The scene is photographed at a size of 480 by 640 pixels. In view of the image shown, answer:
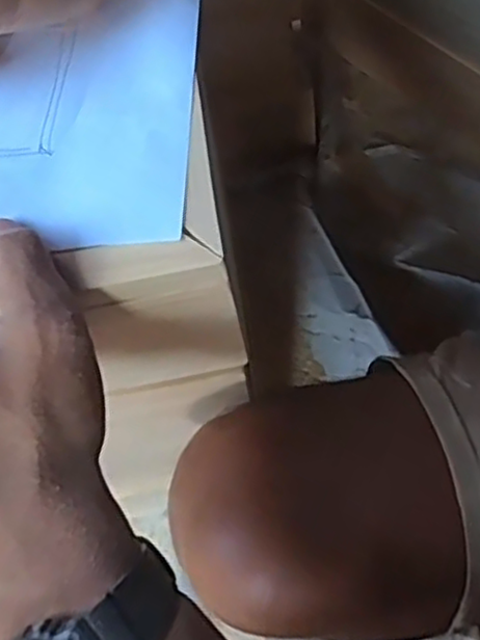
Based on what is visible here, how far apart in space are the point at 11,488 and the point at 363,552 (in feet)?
0.633

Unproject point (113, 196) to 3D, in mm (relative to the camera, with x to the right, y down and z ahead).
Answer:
(-54, -54, 288)

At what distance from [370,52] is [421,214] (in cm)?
25.0

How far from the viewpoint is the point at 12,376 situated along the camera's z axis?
25.3 centimetres

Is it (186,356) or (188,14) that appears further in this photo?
(186,356)

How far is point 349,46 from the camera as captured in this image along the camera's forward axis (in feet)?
3.031

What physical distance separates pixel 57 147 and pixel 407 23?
66.7 centimetres

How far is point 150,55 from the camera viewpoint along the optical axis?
30.6cm

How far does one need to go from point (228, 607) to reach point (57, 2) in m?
0.300

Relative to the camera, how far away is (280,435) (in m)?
0.396

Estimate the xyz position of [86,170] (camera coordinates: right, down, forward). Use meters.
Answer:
(-0.067, -0.066, 0.295)

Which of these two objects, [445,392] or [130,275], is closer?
[130,275]

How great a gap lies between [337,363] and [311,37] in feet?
1.558

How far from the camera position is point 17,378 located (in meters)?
0.253

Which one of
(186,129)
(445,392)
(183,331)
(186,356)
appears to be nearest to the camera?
(186,129)

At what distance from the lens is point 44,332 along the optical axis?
0.828ft

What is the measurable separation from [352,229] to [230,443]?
0.500 meters

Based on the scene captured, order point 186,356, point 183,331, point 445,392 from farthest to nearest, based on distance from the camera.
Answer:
point 445,392 → point 186,356 → point 183,331

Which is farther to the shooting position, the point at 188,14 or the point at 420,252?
the point at 420,252

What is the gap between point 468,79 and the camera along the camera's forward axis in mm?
813

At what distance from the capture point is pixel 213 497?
389 mm

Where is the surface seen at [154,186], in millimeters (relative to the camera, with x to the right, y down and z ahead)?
(-36, -57, 284)

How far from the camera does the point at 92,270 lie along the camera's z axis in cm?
27.4
